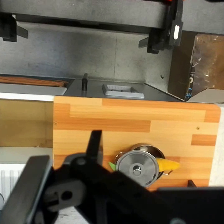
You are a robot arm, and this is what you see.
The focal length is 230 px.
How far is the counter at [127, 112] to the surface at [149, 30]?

Approximately 199mm

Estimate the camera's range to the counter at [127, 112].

Approximately 533mm

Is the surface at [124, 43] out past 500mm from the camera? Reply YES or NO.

YES

